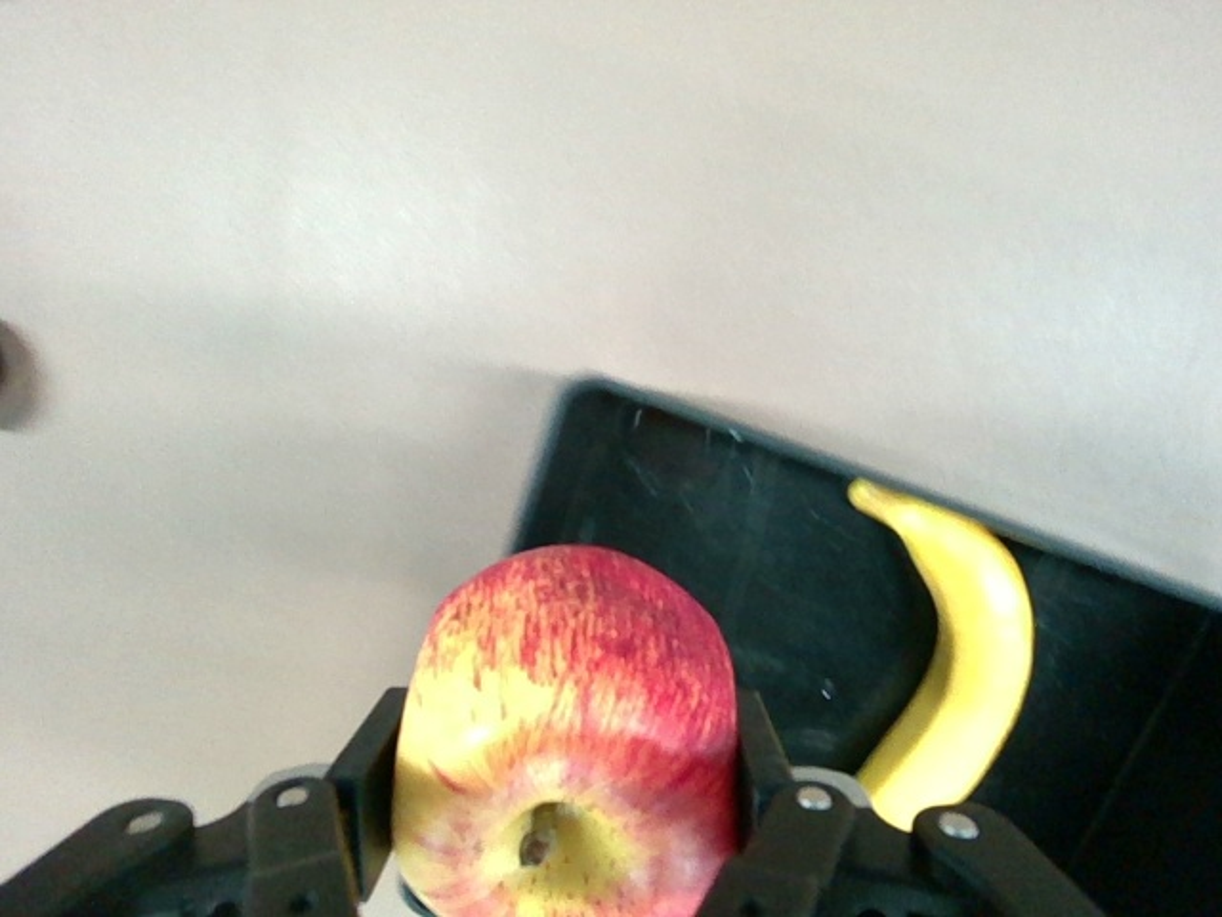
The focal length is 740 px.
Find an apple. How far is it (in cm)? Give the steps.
Location: (566, 765)
Opposite edges: (401, 730), (736, 730)
Size in pixels = 736 − 401 = 335 px
Real size ≈ 5.7 cm
Depth = focal length × real size / size in pixels = 740 × 5.7 / 335 = 12.6 cm
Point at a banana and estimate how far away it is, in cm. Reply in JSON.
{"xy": [930, 759], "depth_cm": 33.3}
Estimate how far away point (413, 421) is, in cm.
37.7
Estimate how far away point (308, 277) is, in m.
0.371
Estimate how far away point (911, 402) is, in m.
0.344
